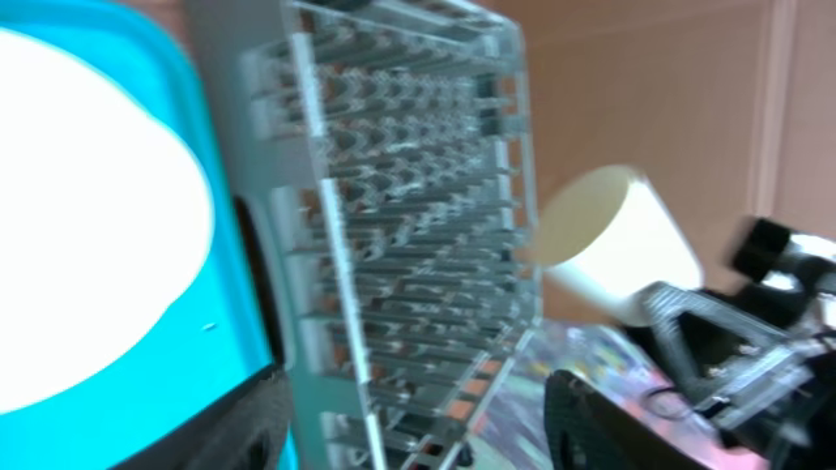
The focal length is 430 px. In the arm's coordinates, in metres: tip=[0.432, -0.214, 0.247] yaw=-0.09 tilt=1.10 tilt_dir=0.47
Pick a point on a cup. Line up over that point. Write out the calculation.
Cup: pixel (610, 247)
Where the gripper would land: (20, 305)
Error right in the image ≈ 0.170 m
Error up in the image ≈ 0.033 m
Image right, in the arm's axes = (cos(yaw), sin(yaw)) = (cos(-0.09), sin(-0.09)) = (0.996, -0.090)
Image up, in the arm's axes = (-sin(yaw), cos(yaw)) = (0.090, 0.996)
Move = error right * image right + error up * image up = 0.170 * (0.996, -0.090) + 0.033 * (0.090, 0.996) = (0.172, 0.018) m
Goal = tip + move = (0.432, -0.214) + (0.172, 0.018) = (0.604, -0.196) m
Distance to move = sqrt(0.172^2 + 0.018^2) = 0.173 m
Lined up to begin with (within 0.02 m)? 0.173 >= 0.02, so no
